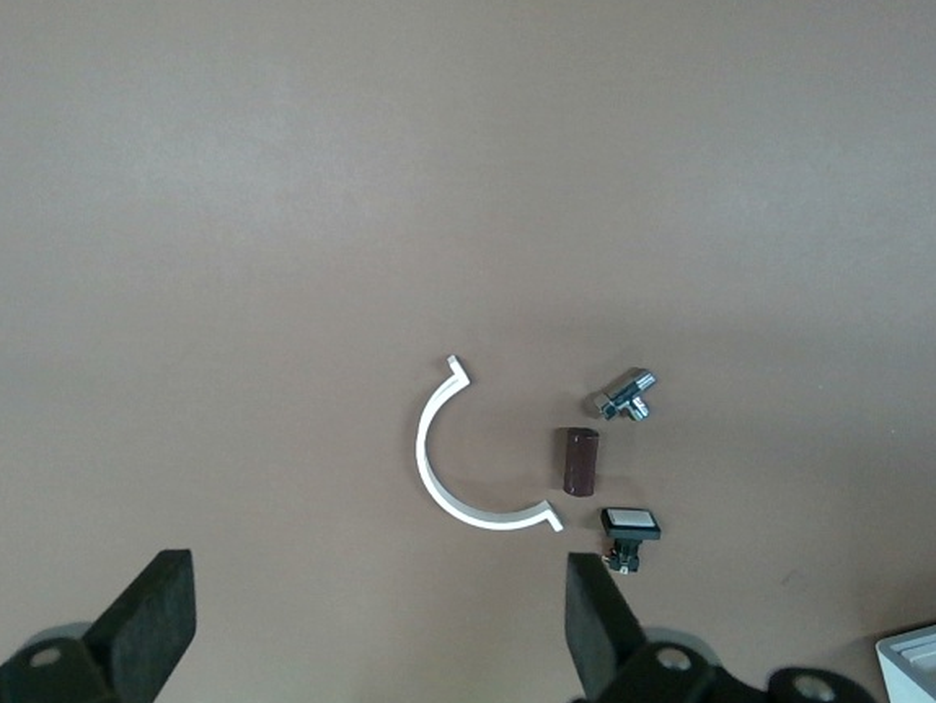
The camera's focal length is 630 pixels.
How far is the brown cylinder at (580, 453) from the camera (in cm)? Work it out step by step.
Physical size: about 6.5 cm
Edge pixels: (576, 494), (583, 428)
Size in the image = sqrt((583 - 576)^2 + (494 - 428)^2) = 66 px
Depth = focal length * physical size / size in the image = 630 * 6.5 / 66 = 62.0 cm
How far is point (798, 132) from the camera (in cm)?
56.1
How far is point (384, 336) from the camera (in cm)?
61.1
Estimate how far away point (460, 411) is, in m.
0.621
